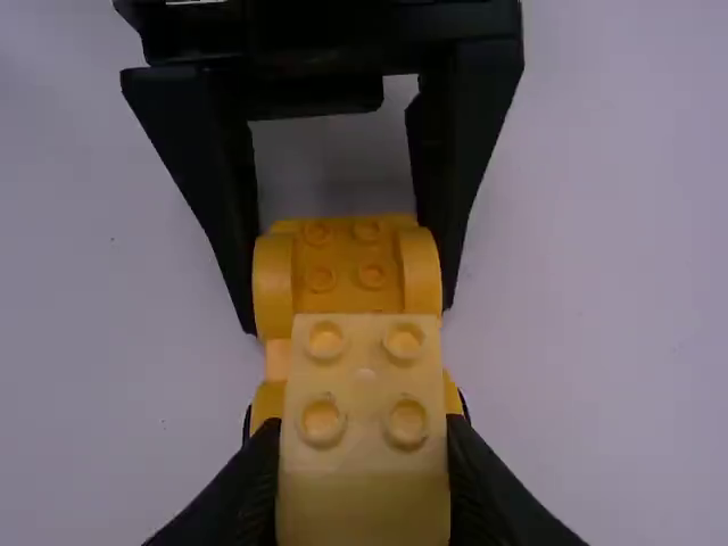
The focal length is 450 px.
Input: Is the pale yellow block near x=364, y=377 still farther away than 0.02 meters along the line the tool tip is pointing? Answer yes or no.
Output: No.
